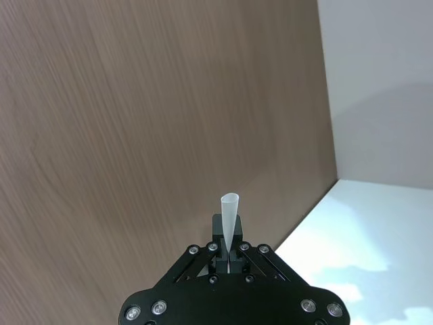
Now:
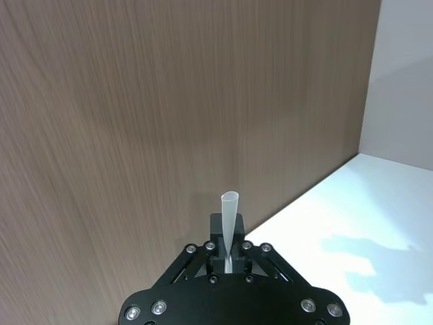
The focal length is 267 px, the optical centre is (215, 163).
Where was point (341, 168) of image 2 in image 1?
[324, 197]
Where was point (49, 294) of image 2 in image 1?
out of view
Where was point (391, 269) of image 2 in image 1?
[375, 290]
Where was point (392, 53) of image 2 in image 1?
[344, 96]
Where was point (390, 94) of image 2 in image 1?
[352, 128]
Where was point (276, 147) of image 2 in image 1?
[259, 197]
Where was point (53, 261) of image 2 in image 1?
out of view
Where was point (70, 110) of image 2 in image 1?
[88, 217]
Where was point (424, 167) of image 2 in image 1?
[396, 185]
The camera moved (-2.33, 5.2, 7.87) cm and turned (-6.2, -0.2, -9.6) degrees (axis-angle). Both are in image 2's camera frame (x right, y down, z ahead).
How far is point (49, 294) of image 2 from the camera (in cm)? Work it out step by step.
Same point in image 1: out of view, so can't triangulate
Estimated depth ≈ 27.2 cm
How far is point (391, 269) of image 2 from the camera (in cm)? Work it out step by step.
Same point in image 1: (375, 290)
Lens distortion: small
With the camera's turn undone = (375, 290) rotated by (6.2, 0.2, 9.6) degrees = (348, 280)
Shift in x = 348 - 391 = -43 px
Pixels from centre = 348 - 215 = 133 px
Depth = (focal length × move right - pixels from centre × move ahead) / shift = (267 × (-2.33) - 133 × 7.87) / (-43) = (-622.11 - 1046.71) / (-43) = -1668.82 / (-43) = 38.8 cm
